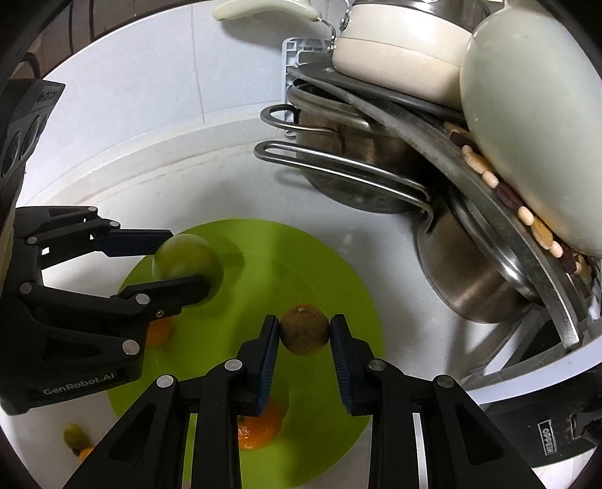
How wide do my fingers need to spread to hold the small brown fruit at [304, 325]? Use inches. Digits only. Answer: 1.0
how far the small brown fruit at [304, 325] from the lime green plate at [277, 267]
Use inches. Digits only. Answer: 3.5
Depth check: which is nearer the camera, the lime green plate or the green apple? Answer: green apple
